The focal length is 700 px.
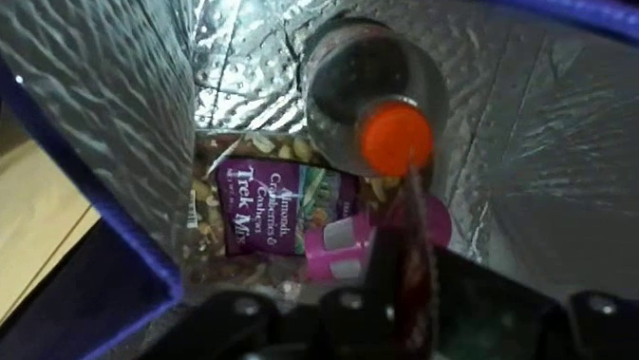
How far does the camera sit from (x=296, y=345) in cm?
12.0

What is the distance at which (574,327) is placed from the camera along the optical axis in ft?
0.379

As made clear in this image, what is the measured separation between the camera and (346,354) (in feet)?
0.341

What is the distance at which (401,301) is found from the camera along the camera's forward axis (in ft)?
0.459

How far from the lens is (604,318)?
0.119 meters

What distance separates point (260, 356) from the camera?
113 mm

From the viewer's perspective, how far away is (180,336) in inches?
4.44

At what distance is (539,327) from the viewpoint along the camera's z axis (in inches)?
4.83

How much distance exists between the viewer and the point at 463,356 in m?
0.141
